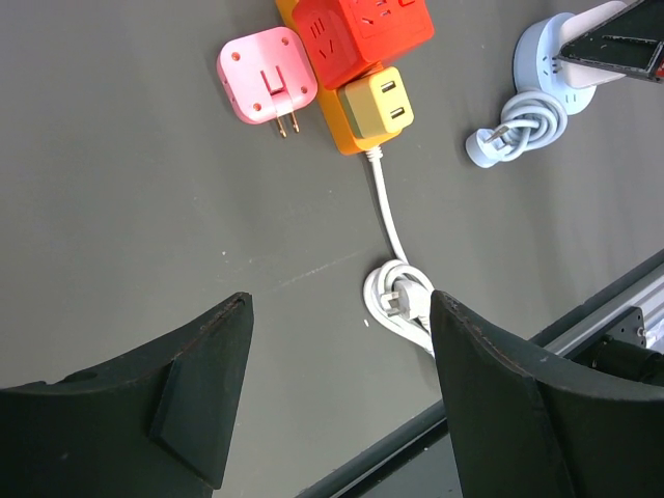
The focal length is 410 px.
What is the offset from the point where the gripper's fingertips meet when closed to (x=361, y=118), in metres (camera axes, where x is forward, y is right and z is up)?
(0.139, 0.016, 0.112)

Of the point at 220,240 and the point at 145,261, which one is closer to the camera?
the point at 145,261

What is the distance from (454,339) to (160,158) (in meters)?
0.24

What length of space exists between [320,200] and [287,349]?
12.6 cm

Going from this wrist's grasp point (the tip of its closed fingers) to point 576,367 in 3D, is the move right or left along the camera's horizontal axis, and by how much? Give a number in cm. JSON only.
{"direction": "right", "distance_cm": 4.7}

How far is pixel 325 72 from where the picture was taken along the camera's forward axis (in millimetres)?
282

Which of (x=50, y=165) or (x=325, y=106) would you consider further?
(x=325, y=106)

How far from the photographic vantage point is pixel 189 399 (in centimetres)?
9.0

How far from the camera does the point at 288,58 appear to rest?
29.5 cm

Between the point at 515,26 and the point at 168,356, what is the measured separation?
465mm

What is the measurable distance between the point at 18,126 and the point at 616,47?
460 millimetres

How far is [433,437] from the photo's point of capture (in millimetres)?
422

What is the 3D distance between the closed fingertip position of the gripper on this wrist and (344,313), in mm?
211

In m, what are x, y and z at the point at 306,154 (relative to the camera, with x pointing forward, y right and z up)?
(0.325, -0.025, 0.077)

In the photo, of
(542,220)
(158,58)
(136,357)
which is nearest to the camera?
(136,357)

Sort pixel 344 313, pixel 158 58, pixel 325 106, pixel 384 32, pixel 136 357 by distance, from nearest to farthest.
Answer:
1. pixel 136 357
2. pixel 384 32
3. pixel 158 58
4. pixel 325 106
5. pixel 344 313

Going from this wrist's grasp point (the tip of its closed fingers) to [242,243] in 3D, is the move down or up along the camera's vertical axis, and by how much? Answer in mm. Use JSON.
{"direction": "up", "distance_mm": 24}

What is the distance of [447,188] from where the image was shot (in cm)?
39.3

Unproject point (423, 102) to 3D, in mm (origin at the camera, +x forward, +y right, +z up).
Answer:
(371, 79, 135)

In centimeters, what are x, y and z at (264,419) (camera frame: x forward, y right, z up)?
(33.4, -6.1, -14.0)

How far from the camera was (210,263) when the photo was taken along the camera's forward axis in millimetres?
301

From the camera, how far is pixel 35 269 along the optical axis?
25.3 centimetres

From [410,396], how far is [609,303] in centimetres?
33.7

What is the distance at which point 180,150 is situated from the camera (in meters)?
0.28

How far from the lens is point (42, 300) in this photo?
25.6 cm

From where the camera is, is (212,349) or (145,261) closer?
(212,349)
